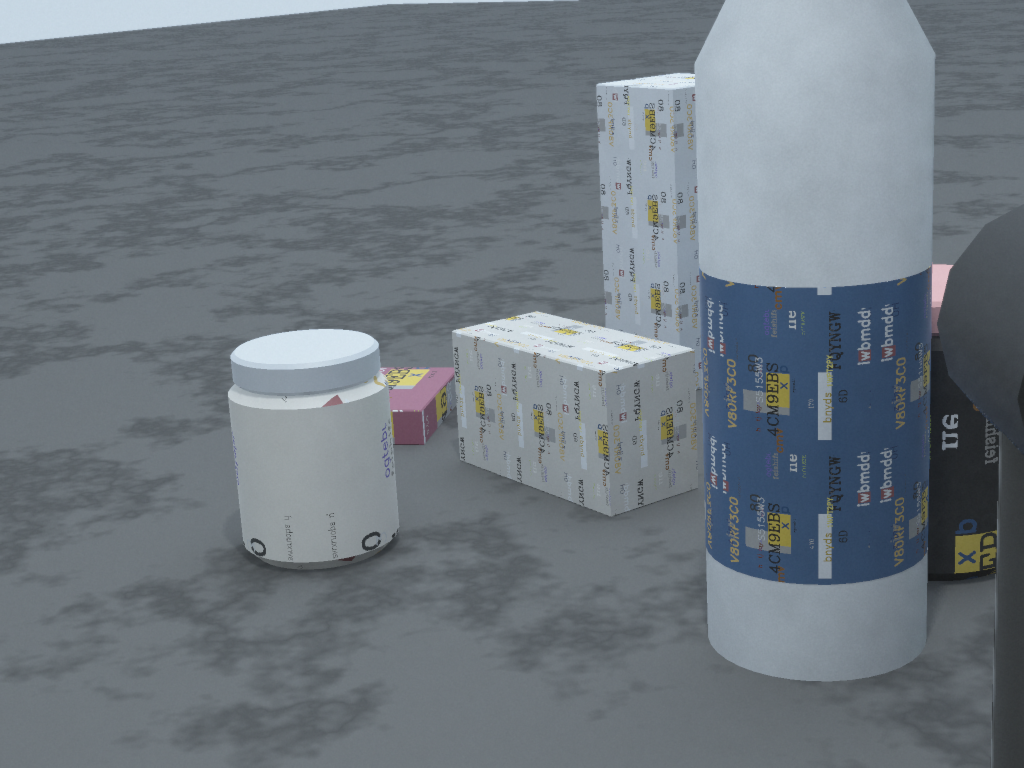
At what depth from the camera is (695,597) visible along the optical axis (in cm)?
71.4

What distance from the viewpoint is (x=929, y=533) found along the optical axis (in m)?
0.705

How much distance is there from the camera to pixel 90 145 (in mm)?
2497

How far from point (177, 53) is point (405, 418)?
3797mm

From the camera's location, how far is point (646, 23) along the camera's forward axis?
4.686m

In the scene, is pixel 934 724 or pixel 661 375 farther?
pixel 661 375

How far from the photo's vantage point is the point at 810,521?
613 mm

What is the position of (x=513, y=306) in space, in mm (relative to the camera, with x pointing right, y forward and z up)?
(1, 1281, 61)

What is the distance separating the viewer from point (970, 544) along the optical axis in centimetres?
70.6

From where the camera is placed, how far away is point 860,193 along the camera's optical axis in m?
0.580

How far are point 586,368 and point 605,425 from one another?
0.030m

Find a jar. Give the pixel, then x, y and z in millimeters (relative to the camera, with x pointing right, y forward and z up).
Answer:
[313,448], at (-91, 748, -29)

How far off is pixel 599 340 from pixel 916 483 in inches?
10.32

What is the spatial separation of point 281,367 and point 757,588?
24.4cm

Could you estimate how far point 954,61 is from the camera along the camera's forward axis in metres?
3.057

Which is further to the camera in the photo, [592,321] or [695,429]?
[592,321]

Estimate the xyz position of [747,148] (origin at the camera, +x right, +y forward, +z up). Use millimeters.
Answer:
(84, 586, 84)

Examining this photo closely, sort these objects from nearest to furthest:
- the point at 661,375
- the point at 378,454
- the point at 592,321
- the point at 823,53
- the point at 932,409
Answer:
the point at 823,53 < the point at 932,409 < the point at 378,454 < the point at 661,375 < the point at 592,321
